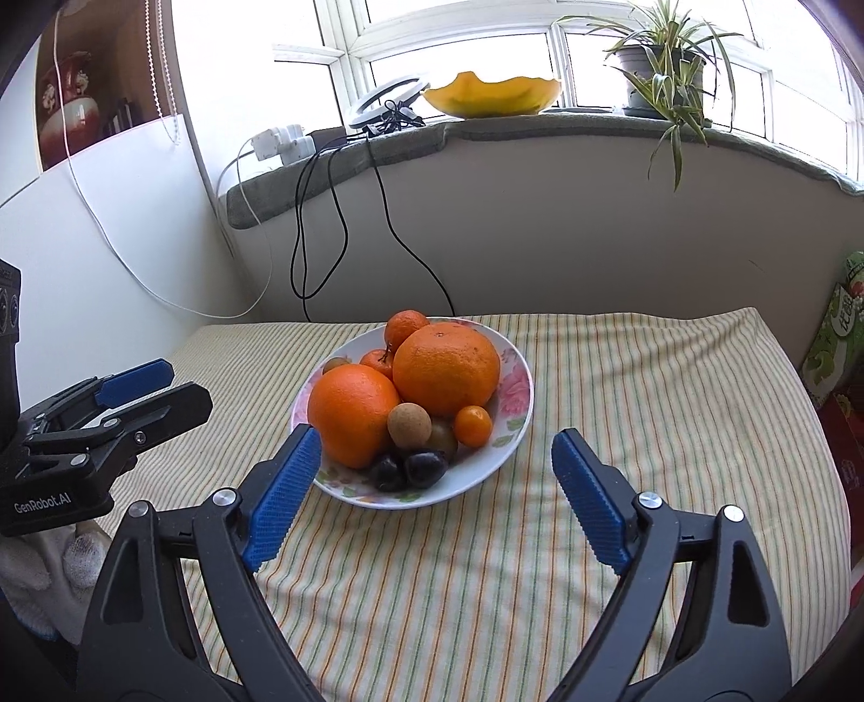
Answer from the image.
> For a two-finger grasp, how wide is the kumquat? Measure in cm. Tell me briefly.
Best guess: 2.4 cm.
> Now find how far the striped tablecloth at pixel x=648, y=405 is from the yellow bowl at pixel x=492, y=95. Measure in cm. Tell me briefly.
My estimate is 36.8 cm.
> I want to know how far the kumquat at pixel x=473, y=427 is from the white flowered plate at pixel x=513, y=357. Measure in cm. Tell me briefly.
Estimated: 7.2 cm.
